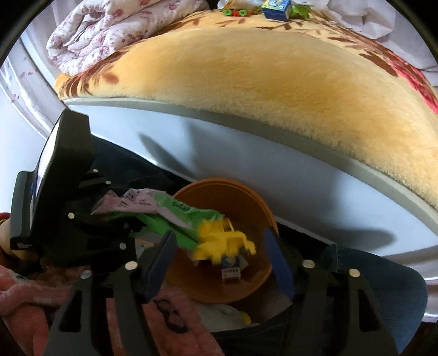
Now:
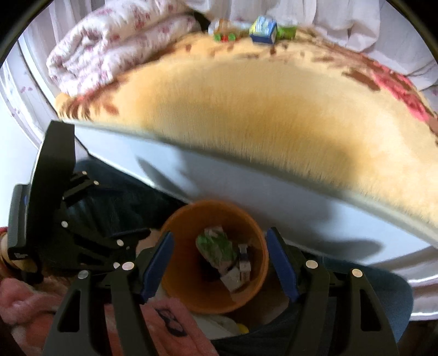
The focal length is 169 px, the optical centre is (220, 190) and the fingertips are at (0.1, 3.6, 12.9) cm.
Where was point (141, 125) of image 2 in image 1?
[142, 90]
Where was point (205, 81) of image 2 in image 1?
[215, 46]
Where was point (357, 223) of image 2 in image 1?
[370, 211]
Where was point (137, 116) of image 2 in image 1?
[138, 80]
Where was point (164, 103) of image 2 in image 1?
[169, 66]
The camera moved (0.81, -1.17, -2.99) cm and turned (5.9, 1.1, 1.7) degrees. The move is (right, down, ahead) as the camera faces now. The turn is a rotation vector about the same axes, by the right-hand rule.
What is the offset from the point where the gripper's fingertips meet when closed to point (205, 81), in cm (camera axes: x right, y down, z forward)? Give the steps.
Same point in image 1: (215, 46)
Lens distortion: too large to triangulate
Estimated depth ≈ 17.3 cm
Right of the camera ≈ -1.8 cm
Down from the camera ≈ -13.1 cm
Offset = (right, down, depth) - fingertips = (-1.8, -13.1, 17.3) - (0.1, 3.6, 12.9) = (-1.9, -16.7, 4.4) cm
If I closed now, would that point be between the fingertips? no
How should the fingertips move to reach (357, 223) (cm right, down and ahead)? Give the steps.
Same point in image 1: (370, 211)
Lens distortion: too large to triangulate
Estimated depth ≈ 19.4 cm
Right of the camera ≈ 21.4 cm
Down from the camera ≈ 5.2 cm
Offset = (right, down, depth) - fingertips = (21.4, 5.2, 19.4) - (0.1, 3.6, 12.9) = (21.3, 1.6, 6.5) cm
If I closed now, would that point be between the fingertips? no
